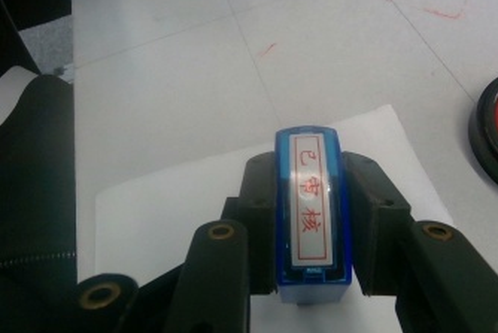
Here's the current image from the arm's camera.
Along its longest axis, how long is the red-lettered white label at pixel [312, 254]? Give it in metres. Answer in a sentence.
Tip to tip, the red-lettered white label at pixel [312, 254] measures about 0.037 m.
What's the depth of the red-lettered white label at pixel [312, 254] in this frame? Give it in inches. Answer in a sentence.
In this image, the depth of the red-lettered white label at pixel [312, 254] is roughly 3.2 in.
